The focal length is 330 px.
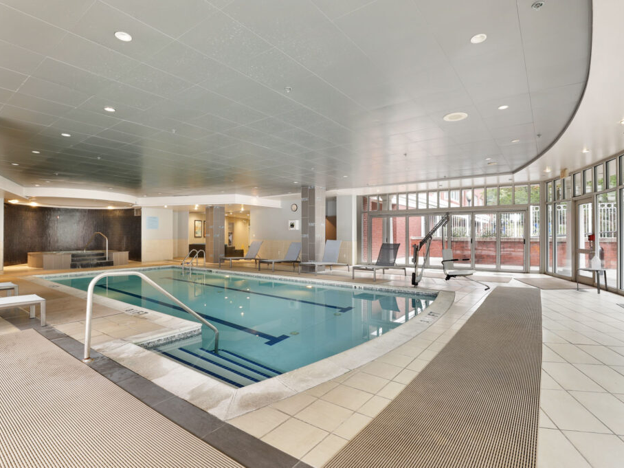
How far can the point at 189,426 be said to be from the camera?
1.88 metres

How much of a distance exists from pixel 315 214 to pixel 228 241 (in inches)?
490

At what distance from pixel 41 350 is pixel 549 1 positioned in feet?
17.5

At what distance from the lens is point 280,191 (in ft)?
41.5

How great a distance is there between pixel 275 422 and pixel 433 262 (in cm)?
1162

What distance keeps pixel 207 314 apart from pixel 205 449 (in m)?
4.12

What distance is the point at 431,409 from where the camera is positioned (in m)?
2.10

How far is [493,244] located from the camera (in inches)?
426

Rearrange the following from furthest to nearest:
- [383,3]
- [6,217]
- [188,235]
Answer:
[188,235] → [6,217] → [383,3]

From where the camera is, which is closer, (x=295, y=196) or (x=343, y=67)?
(x=343, y=67)

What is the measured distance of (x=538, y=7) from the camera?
8.12 ft

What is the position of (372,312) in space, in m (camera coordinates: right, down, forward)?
(1.06, 1.36, 5.67)

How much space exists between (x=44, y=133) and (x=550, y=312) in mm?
8740

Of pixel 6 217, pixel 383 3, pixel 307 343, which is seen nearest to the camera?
pixel 383 3

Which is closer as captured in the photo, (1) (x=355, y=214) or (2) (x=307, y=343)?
(2) (x=307, y=343)

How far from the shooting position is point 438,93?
13.3 ft

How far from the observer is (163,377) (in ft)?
8.38

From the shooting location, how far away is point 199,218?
65.0 feet

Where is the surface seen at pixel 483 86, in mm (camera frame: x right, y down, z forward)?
(2019, -1738, 3825)

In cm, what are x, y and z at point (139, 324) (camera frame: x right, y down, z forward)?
(-222, 116, 426)

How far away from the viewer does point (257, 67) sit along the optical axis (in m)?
3.46

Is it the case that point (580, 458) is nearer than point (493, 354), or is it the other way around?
point (580, 458)

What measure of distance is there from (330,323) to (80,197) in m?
11.1
